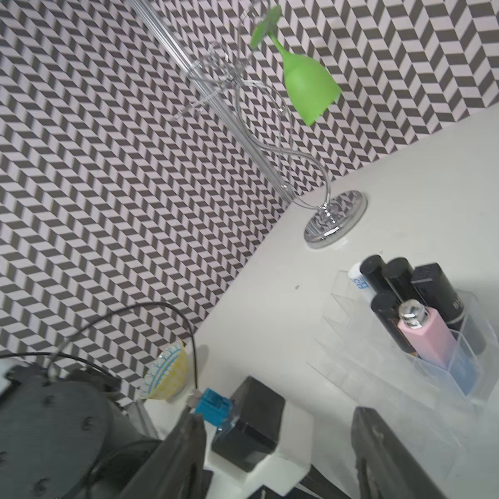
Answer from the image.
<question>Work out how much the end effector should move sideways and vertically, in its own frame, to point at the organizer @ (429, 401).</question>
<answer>13.5 cm right and 10.9 cm down</answer>
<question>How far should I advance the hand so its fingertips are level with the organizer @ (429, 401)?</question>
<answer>9.5 cm</answer>
